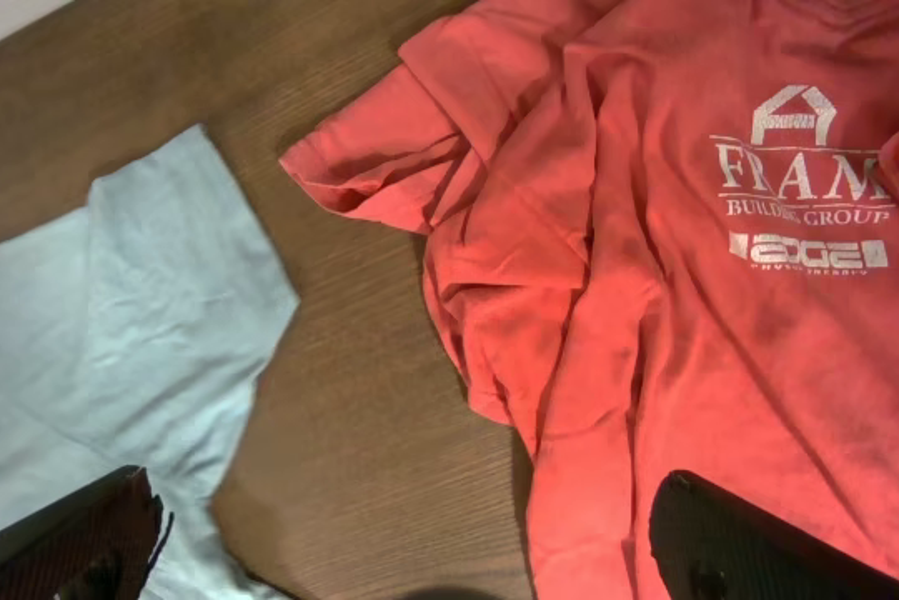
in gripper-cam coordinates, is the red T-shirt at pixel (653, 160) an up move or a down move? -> up
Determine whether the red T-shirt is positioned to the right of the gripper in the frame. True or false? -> true
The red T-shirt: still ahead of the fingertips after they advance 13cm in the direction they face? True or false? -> true
